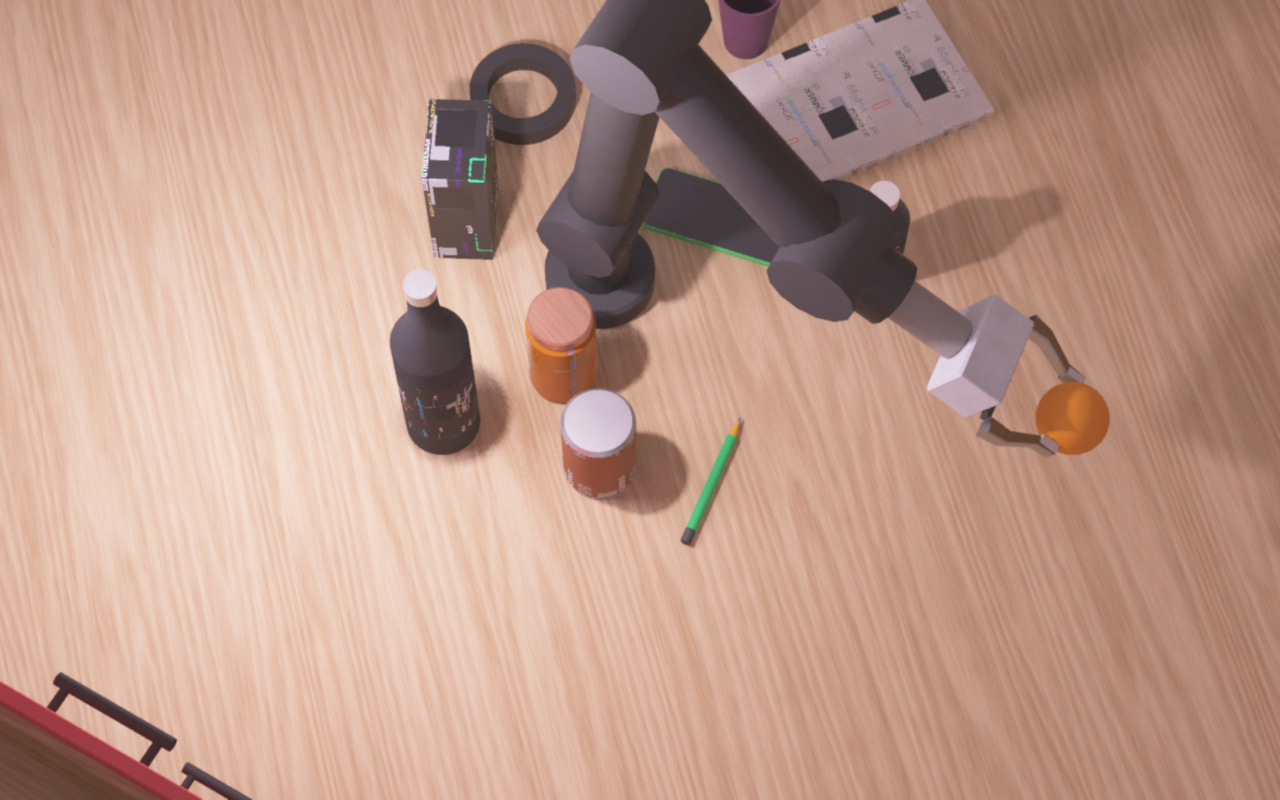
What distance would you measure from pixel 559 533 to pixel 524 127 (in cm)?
46.1

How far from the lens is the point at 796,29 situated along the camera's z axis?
2.680m

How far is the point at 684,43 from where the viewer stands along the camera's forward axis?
206.7cm

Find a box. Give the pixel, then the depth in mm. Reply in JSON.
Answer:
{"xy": [460, 178], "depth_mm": 2409}

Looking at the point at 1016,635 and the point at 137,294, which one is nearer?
the point at 1016,635

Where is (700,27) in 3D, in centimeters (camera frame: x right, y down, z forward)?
(5.2, -32.0, 208.4)

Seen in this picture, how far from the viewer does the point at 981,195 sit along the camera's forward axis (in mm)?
2592

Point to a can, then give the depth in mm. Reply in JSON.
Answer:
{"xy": [598, 442], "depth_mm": 2348}

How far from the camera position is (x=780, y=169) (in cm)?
212.3

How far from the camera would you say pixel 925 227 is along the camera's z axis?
101.38 inches

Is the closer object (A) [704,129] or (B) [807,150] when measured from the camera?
(A) [704,129]

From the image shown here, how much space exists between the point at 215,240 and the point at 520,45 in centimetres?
39.3

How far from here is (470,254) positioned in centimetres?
254.7

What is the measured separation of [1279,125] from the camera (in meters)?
2.629

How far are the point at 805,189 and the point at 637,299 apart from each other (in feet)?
1.315

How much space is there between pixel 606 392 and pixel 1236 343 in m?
0.670

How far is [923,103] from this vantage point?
2626 mm

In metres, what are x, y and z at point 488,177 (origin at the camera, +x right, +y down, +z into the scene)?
(-0.154, -0.226, 2.460)

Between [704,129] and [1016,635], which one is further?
[1016,635]
